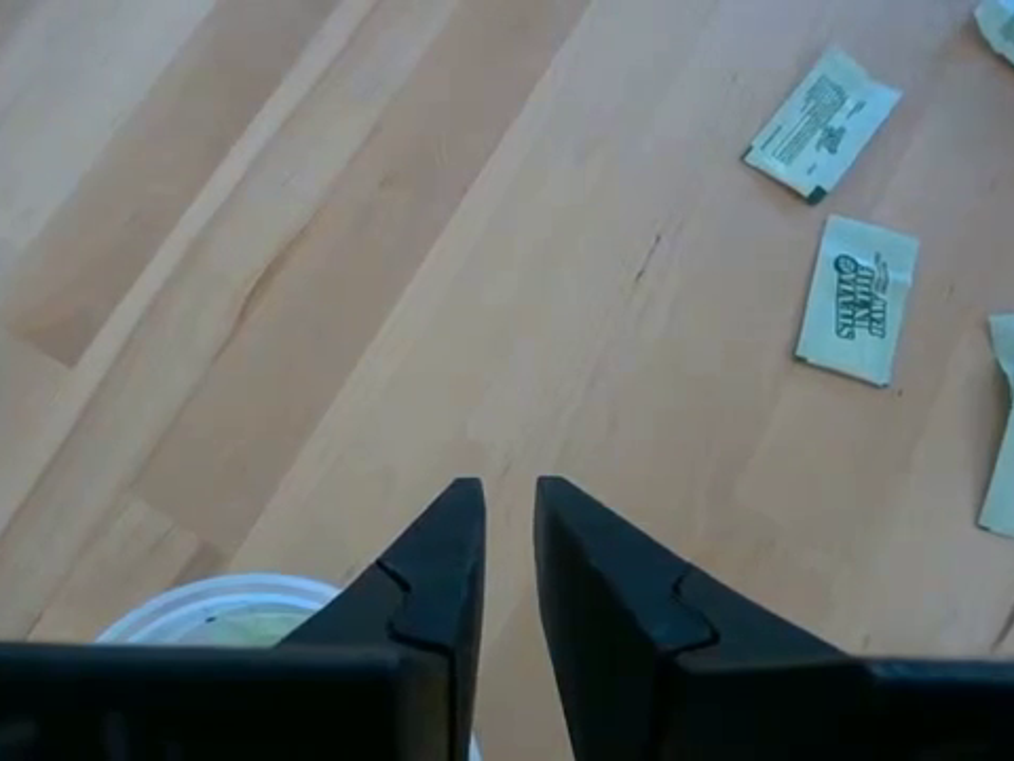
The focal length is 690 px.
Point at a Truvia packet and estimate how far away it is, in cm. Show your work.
Pixel: (803, 151)
Edge pixels: (786, 99), (857, 153)
Apparent size = √((857 - 786)² + (153 - 99)²) = 89 px
Physical size ≈ 3.5 cm
Depth = focal length · physical size / apparent size = 690 · 3.5 / 89 = 27.1 cm
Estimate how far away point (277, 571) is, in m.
0.241
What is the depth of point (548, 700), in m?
0.229
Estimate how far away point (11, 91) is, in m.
0.289
